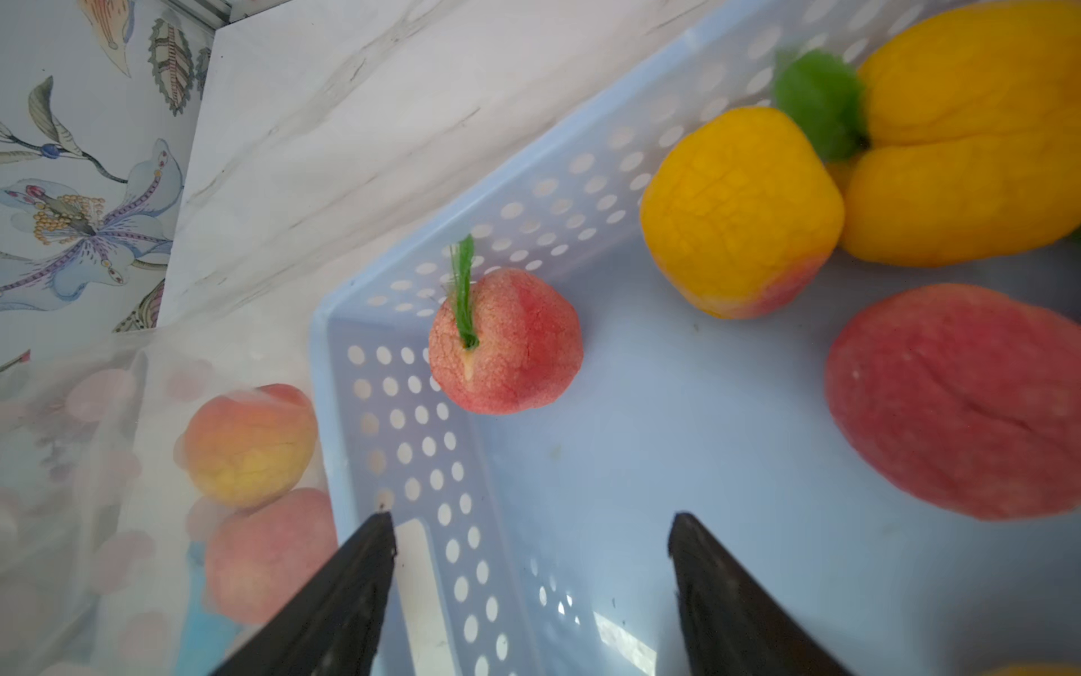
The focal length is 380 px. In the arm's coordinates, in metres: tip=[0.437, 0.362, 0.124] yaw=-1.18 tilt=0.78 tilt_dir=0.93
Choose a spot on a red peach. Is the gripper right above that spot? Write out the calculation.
Red peach: pixel (507, 344)
Going straight down, the gripper lands at: (618, 477)
Gap right in the image ≈ -0.027 m
Gap up in the image ≈ 0.052 m
Image right, in the arm's axes = (cos(yaw), sin(yaw)) = (cos(-1.18), sin(-1.18)) = (0.381, -0.925)
Image up, in the arm's axes = (-sin(yaw), cos(yaw)) = (0.925, 0.381)
Move = gap right * image right + gap up * image up = -0.027 * (0.381, -0.925) + 0.052 * (0.925, 0.381) = (0.038, 0.045) m
New position = tip + move = (0.437, 0.362) + (0.038, 0.045) = (0.475, 0.407) m
Distance to move = sqrt(0.038^2 + 0.045^2) = 0.059 m
Lined up (within 0.02 m)? 0.059 >= 0.02, so no
